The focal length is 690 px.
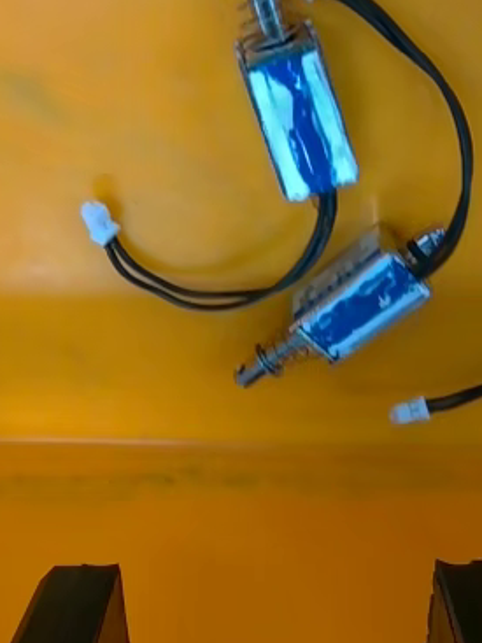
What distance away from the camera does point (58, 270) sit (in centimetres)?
16.3

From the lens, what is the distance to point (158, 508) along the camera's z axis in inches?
7.14

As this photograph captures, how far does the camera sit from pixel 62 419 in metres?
0.19

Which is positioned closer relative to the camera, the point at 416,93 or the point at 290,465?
the point at 416,93

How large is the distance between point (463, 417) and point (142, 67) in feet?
0.39

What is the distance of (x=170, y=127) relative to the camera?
14.0 centimetres

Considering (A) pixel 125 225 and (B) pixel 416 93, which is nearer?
(B) pixel 416 93

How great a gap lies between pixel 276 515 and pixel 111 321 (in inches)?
2.52

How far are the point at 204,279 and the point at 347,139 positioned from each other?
52 millimetres

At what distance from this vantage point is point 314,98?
4.75 inches

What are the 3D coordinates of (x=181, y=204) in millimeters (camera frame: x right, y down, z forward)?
(-13, -26, 150)

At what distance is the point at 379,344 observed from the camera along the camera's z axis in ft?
0.56

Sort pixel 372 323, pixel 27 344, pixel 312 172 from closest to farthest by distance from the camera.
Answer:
pixel 312 172 → pixel 372 323 → pixel 27 344

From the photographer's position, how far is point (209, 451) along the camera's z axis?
193 mm

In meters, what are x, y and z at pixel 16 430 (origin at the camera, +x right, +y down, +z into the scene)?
(-0.061, 0.029, 0.194)

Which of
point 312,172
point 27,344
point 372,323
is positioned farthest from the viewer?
point 27,344

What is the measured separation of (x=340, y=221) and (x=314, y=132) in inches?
1.20

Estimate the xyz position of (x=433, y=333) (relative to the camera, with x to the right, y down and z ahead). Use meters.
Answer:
(0.047, 0.003, 0.168)

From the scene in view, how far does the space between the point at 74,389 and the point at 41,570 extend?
0.142 feet

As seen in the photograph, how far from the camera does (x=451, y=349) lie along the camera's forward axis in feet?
0.56

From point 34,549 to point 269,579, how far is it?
5.7 centimetres

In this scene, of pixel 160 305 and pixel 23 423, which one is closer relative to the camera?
pixel 160 305

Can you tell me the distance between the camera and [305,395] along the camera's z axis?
0.595 feet
